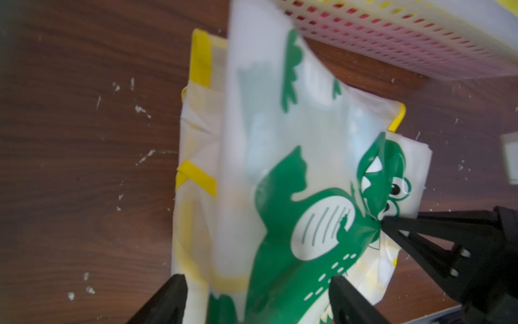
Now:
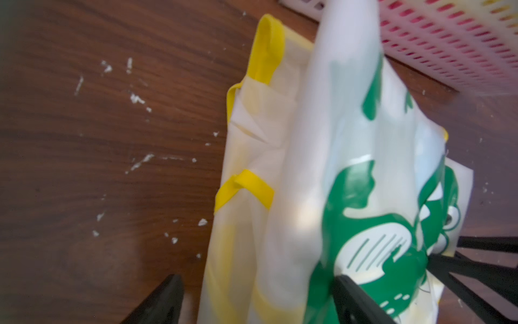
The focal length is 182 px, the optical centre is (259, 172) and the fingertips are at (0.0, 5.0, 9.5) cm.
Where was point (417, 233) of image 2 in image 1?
[357, 201]
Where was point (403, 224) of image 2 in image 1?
[343, 195]
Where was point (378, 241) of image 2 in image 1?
[323, 214]
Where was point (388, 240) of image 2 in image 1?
[332, 212]
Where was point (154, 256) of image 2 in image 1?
[160, 225]
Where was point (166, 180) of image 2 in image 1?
[165, 169]
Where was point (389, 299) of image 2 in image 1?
[339, 260]
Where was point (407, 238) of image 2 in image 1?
[350, 206]
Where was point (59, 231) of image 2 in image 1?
[94, 207]
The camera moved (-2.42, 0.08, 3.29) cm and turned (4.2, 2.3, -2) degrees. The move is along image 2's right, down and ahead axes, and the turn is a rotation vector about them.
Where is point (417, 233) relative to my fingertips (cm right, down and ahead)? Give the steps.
In image 1: (357, 201)
Lens distortion: small
Corrected for the turn = (357, 201) rotated by (-4.2, -2.3, 2) degrees = (348, 217)
Disparity in x = 348 − 417 = -69 px
Pixels from centre = 348 − 259 = 89 px
Depth = (focal length × move right − pixels from centre × move ahead) / disparity = (182 × (-2.42) − 89 × 3.29) / (-69) = (-440.44 − 292.81) / (-69) = -733.25 / (-69) = 10.6 cm
Right of the camera ≈ 9.3 cm
Down from the camera ≈ 3.3 cm
Offset = (right, down, depth) − fingertips = (9.3, 3.3, 10.6) − (0.0, 5.0, 9.5) = (9.3, -1.7, 1.1) cm
Would closing now pinch that exact spot? no
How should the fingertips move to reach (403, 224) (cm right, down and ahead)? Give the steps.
In image 1: (343, 195)
Lens distortion: small
Corrected for the turn = (343, 195) rotated by (-4.2, -2.3, 2) degrees = (334, 211)
Disparity in x = 334 − 403 = -69 px
Pixels from centre = 334 − 259 = 75 px
Depth = (focal length × move right − pixels from centre × move ahead) / disparity = (182 × (-2.42) − 75 × 3.29) / (-69) = (-440.44 − 246.75) / (-69) = -687.19 / (-69) = 10.0 cm
Right of the camera ≈ 7.9 cm
Down from the camera ≈ 2.6 cm
Offset = (right, down, depth) − fingertips = (7.9, 2.6, 10.0) − (0.0, 5.0, 9.5) = (7.9, -2.4, 0.5) cm
Would closing now pinch that exact spot? no
